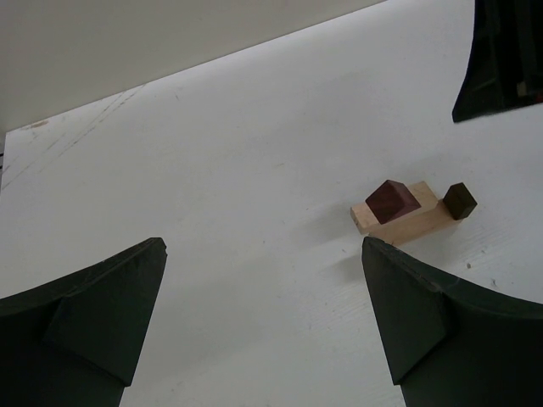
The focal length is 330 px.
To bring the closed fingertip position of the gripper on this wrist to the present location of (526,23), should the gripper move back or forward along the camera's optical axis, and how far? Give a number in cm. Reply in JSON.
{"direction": "forward", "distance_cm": 6.3}

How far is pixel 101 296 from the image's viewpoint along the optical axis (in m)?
0.10

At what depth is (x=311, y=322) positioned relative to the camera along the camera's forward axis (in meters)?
0.34

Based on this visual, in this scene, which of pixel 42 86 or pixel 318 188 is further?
pixel 42 86

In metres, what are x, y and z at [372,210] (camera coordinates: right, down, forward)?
(0.089, 0.002, 0.300)

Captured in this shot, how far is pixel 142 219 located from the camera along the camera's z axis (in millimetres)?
432

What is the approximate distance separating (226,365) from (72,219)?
29.1 cm

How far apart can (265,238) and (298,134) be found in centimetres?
16.7

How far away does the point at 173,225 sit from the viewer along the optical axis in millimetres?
422

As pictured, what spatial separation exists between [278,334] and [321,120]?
0.30 metres

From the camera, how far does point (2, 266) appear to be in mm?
423

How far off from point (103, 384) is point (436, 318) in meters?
0.10

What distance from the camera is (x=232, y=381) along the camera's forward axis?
1.057 feet

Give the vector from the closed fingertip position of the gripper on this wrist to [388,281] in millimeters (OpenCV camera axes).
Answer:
(46, 10, -32)

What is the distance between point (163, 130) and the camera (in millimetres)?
512

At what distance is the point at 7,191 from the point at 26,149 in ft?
0.26

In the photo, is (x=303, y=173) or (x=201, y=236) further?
(x=303, y=173)

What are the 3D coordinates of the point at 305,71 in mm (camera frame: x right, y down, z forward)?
(51, -223, 539)

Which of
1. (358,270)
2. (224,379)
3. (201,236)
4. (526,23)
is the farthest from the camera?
(201,236)

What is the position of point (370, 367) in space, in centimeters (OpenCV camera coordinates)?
(9.2, 15.1, 31.3)

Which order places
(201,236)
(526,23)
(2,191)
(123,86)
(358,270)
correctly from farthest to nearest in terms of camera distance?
(123,86) > (2,191) > (201,236) > (358,270) > (526,23)

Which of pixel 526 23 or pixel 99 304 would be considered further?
pixel 526 23

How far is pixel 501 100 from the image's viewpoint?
0.24 metres

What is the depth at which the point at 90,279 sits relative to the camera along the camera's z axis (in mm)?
96

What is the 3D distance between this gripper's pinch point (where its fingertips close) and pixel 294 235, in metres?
0.25

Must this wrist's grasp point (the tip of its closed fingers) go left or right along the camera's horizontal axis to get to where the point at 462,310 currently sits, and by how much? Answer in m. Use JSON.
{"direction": "right", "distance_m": 0.046}

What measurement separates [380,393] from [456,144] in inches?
12.49
